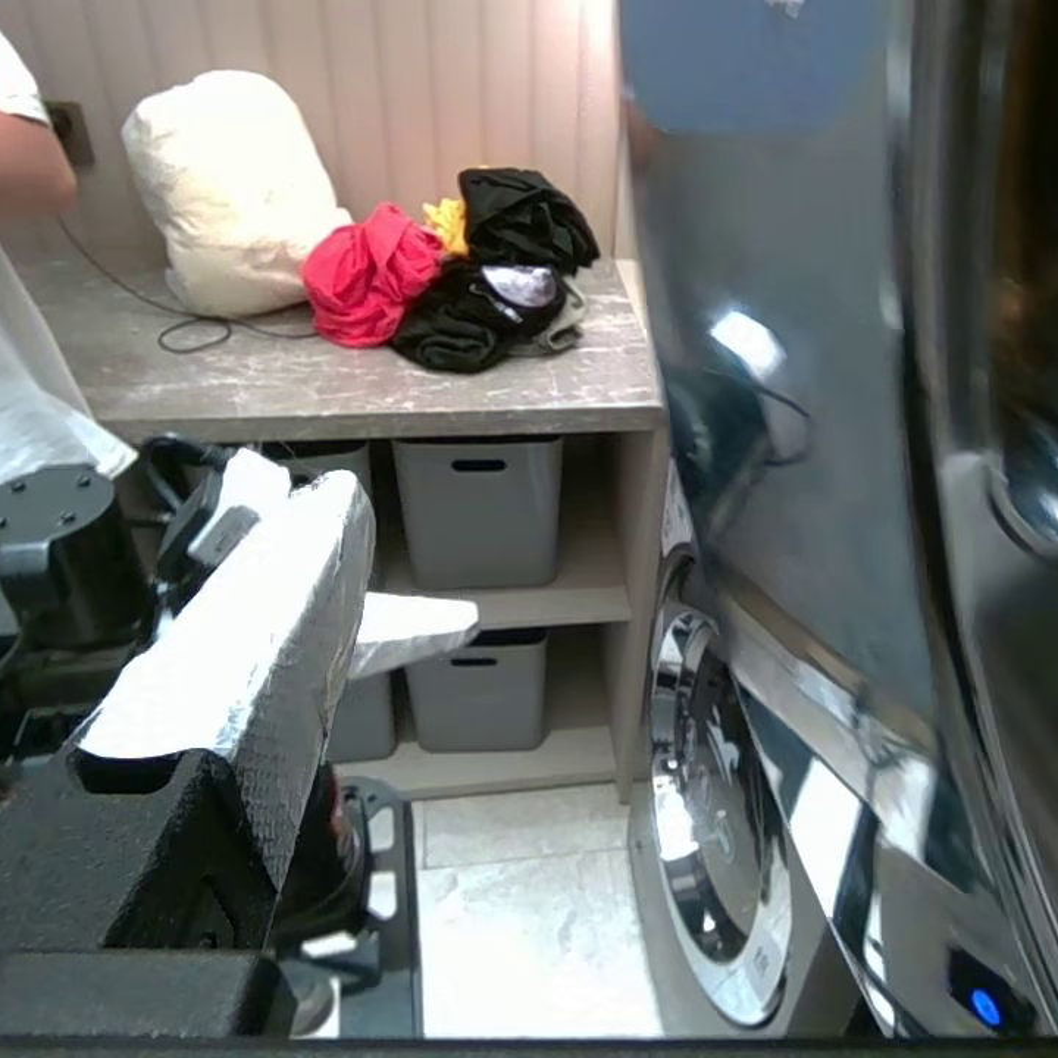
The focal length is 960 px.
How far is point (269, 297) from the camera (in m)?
1.384
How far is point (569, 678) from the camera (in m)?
1.935
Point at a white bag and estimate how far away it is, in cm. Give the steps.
Position in the image: (218, 141)
Edges: (202, 74), (278, 307)
Size in the image = √((278 - 202)² + (307 - 74)²) = 245 px
True size ≈ 33.8 cm
Depth = focal length · true size / size in the image = 960 · 33.8 / 245 = 132.4 cm
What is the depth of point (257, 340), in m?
1.371
